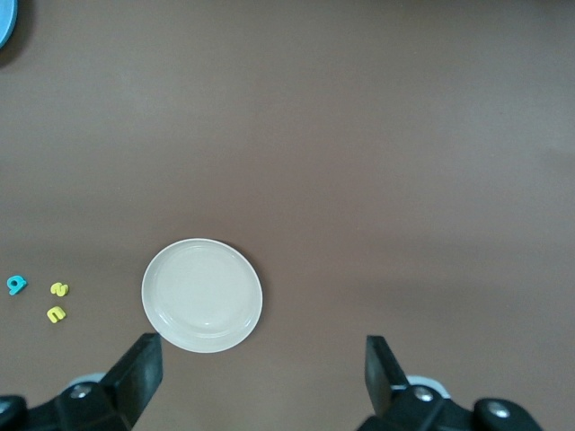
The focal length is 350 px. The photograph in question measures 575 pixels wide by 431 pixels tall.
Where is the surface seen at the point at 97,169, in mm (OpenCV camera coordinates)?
(-310, -77, 557)

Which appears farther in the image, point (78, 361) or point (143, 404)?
point (78, 361)

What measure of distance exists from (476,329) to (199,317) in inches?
18.59

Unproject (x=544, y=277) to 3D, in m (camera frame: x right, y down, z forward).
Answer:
(0.422, 0.099, 0.569)

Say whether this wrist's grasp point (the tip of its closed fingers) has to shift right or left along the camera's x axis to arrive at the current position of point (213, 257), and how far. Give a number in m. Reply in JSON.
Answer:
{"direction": "left", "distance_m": 0.115}

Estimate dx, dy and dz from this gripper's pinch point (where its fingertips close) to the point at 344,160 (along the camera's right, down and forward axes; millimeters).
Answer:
(96, -148, 380)

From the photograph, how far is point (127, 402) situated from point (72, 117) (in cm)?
55.9

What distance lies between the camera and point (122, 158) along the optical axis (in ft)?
1.813

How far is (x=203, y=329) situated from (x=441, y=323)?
1.334 ft

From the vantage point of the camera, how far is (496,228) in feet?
1.828

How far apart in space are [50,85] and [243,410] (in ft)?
2.083

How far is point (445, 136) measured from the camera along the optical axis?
0.534 m

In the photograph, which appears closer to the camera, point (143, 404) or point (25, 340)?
point (143, 404)

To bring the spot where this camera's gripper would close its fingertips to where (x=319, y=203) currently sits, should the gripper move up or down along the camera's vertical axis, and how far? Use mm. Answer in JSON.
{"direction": "up", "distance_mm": 81}

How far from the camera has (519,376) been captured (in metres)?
0.598

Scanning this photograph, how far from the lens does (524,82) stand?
0.516 meters

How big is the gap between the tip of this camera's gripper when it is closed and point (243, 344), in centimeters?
47.5

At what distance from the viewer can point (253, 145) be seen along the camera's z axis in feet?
1.784

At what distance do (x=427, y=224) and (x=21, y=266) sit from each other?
2.252ft

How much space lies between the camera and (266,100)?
0.531m

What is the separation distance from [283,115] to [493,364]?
55.2 cm

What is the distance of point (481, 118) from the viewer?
0.527m

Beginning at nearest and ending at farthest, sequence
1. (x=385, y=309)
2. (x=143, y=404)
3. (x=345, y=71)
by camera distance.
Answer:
(x=143, y=404) → (x=345, y=71) → (x=385, y=309)

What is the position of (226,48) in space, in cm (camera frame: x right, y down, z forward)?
(-9.5, -25.2, 51.9)

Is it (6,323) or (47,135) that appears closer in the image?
(47,135)

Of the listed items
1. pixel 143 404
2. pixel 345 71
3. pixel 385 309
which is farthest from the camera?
pixel 385 309

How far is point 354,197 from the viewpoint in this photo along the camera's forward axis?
55.4 cm
